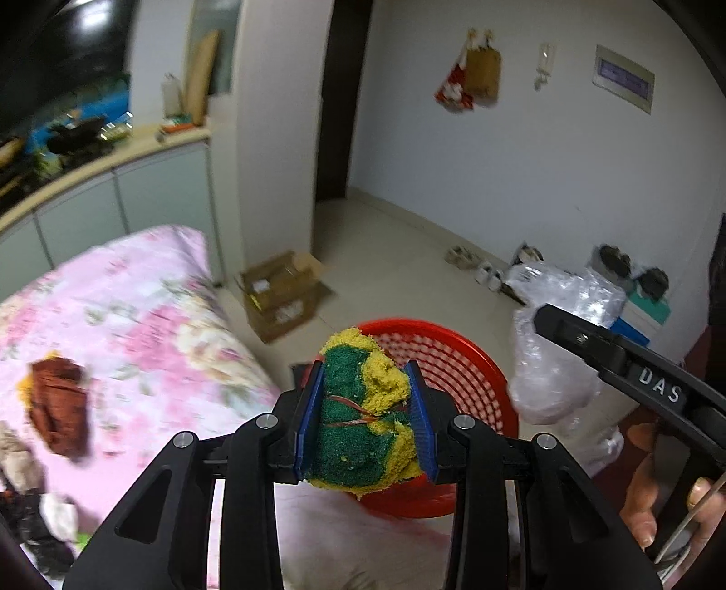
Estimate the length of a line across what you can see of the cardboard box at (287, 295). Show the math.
Actual size ~ 29.0 cm
Endpoints: (269, 260), (301, 323)
Size in the image = sqrt((301 - 269)**2 + (323 - 260)**2) = 71 px
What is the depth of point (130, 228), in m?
0.75
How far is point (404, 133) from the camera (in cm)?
174.6
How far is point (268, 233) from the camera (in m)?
0.98
